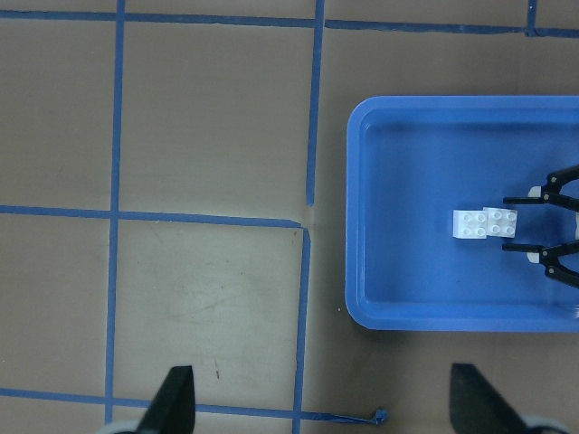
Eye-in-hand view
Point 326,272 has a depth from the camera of 51.5 centimetres.
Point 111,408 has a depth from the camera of 53.8 centimetres.
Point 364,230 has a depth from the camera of 50.5 centimetres.
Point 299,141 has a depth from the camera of 50.7 centimetres.
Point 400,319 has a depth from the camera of 48.5 centimetres.
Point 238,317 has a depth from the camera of 52.4 centimetres.
